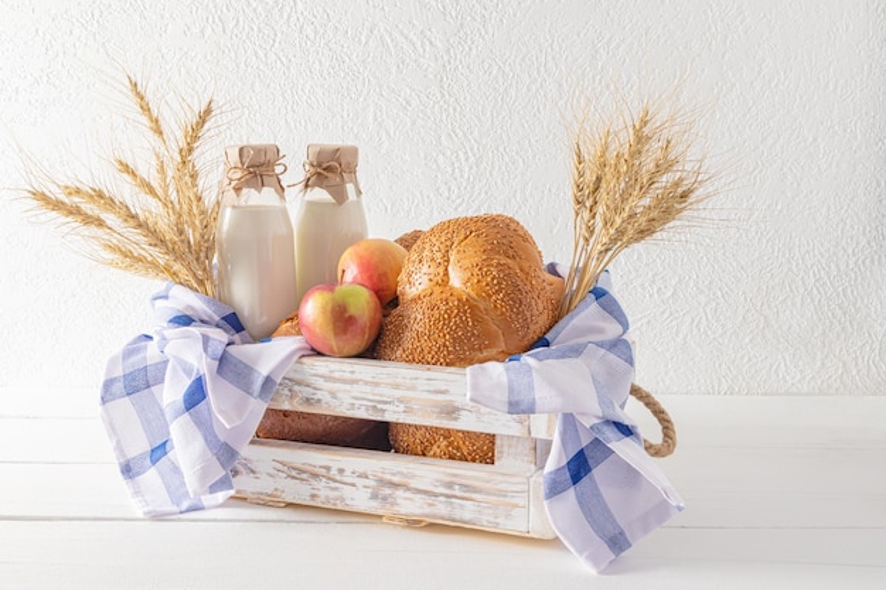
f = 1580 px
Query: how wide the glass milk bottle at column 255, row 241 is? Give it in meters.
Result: 0.07 m or so.
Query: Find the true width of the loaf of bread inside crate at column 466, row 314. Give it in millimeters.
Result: roughly 130 mm
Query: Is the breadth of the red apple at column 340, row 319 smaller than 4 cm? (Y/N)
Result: N.
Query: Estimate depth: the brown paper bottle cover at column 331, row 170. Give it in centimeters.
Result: Looks like 149 cm.
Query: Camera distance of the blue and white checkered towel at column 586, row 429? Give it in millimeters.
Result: I'd estimate 1318 mm.
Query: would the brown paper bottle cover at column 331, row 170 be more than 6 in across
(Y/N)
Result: N.
